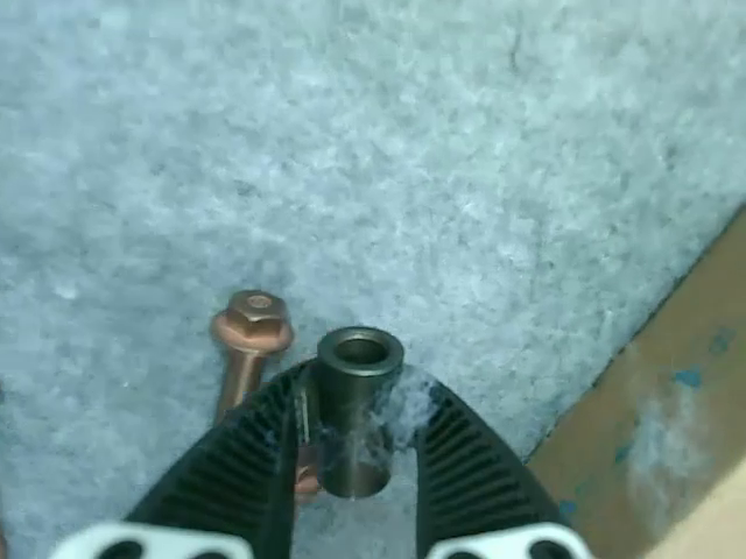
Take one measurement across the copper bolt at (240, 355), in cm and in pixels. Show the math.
Real span ≈ 1.7 cm
Endpoints: (212, 334), (263, 372)
Span in pixels = √((263 − 212)² + (372 − 334)²) = 64 px
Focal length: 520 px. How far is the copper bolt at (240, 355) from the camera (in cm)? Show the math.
Distance = focal length × real span ÷ span in pixels = 520 × 1.7 ÷ 64 = 13.8 cm
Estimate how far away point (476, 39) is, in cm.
12.2
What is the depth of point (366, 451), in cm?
10.8
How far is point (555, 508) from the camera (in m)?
0.085
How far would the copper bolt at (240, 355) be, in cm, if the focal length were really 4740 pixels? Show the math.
Distance = focal length × real span ÷ span in pixels = 4740 × 1.7 ÷ 64 = 125.9 cm
